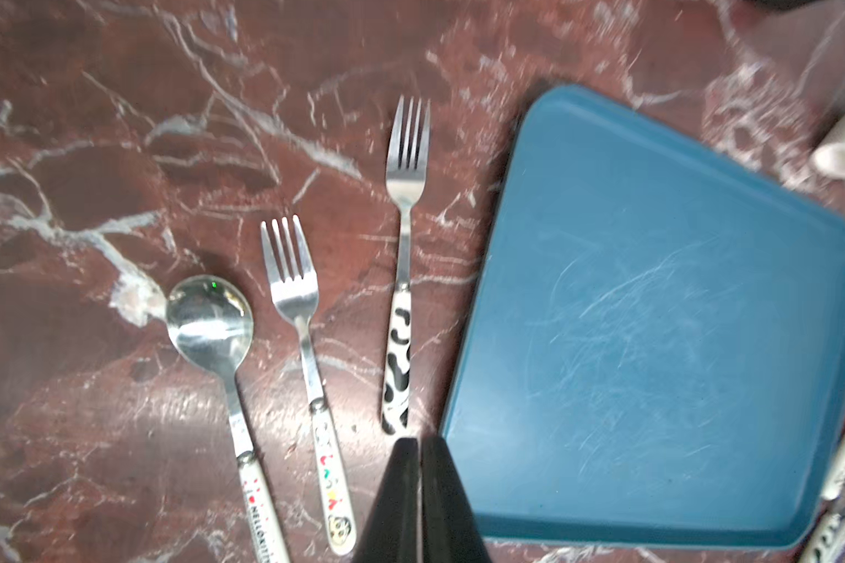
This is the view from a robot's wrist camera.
<question>Is a small leftward camera yaw a good way to centre the blue tray @ (652, 386)?</question>
<answer>No</answer>
<question>If you cut the picture in two and binned the half with the blue tray @ (652, 386), which half, left or right, did you bin?</question>
<answer>Right</answer>
